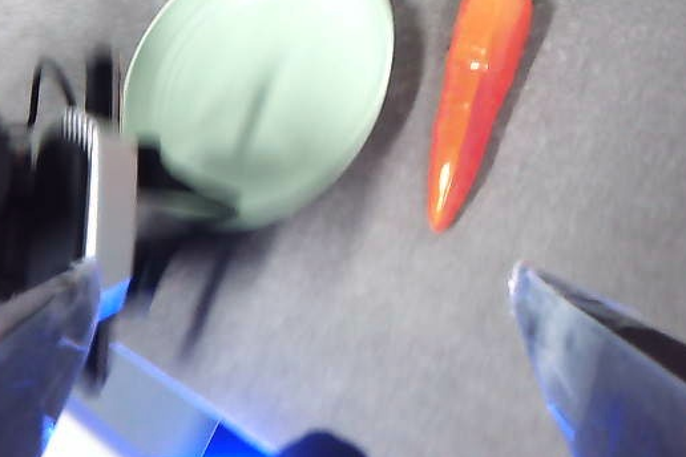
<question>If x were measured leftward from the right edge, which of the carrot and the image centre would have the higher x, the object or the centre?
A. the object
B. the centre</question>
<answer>B</answer>
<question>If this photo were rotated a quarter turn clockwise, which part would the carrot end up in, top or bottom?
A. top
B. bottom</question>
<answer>B</answer>
